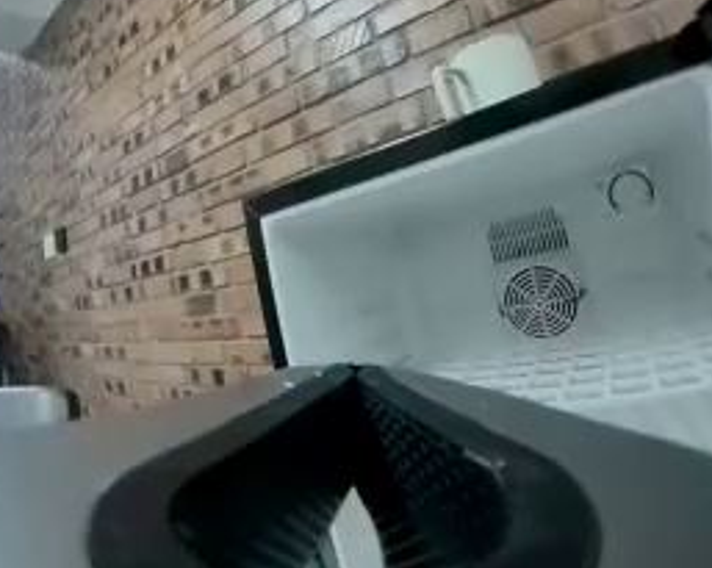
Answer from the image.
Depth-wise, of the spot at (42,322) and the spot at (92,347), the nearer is the spot at (92,347).
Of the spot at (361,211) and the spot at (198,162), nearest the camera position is the spot at (361,211).
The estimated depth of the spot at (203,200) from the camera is 95.2 centimeters.
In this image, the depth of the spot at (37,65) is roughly 149.6 centimeters.
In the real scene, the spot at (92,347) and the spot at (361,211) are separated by 141.7 centimeters, point to point.
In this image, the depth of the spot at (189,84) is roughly 92.5 centimeters.
